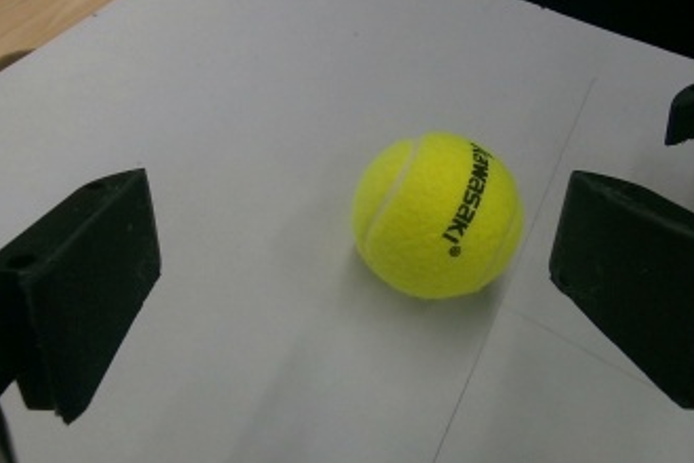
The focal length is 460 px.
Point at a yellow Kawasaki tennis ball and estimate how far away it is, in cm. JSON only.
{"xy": [438, 215], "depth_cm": 15.7}
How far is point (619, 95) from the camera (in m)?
0.29
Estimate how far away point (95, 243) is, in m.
0.07
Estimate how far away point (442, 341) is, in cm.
19.4
